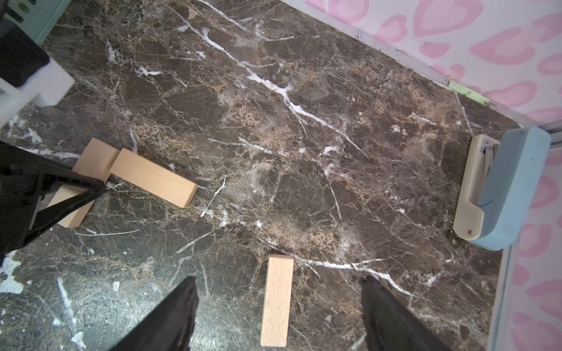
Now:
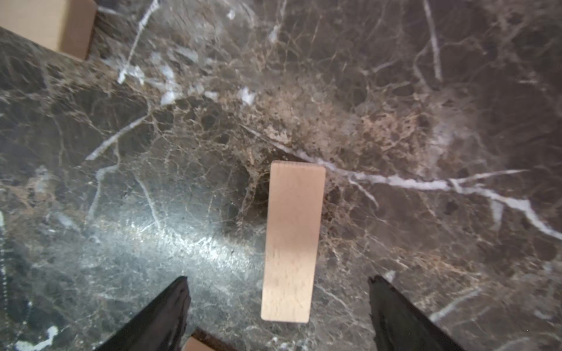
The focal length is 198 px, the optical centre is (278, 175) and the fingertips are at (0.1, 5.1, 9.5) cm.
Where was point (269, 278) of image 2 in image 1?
[266, 318]
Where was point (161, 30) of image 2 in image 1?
[224, 195]
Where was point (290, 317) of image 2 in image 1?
[276, 343]
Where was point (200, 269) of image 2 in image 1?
[226, 316]
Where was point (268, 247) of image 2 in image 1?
[266, 300]
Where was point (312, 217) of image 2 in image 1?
[288, 283]
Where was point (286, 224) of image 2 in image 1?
[276, 287]
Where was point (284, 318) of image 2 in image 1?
[273, 344]
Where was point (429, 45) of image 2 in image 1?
[335, 205]
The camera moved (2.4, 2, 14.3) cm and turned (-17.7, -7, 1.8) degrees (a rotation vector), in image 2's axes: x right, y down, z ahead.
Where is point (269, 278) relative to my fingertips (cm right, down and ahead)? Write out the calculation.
In image 1: (266, 318)
Lens distortion: small, but non-square pixels can throw off triangulation
Depth ≈ 11.4 cm
Right of the camera ≈ -0.5 cm
Down from the camera ≈ 5.5 cm
From the fingertips = (right, down, depth) - fingertips = (-0.5, 5.5, 11.4) - (0.1, 5.1, 9.5) = (-0.6, 0.4, 1.9) cm
Between the fingers? maybe
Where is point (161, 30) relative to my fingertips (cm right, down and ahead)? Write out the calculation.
In image 1: (224, 195)
Lens distortion: small, but non-square pixels can throw off triangulation
Depth ≈ 10.4 cm
Right of the camera ≈ -6.2 cm
Down from the camera ≈ -7.2 cm
From the fingertips = (right, down, depth) - fingertips = (-6.2, -7.2, 10.4) - (0.1, 5.1, 9.5) = (-6.3, -12.3, 0.9) cm
Between the fingers? no
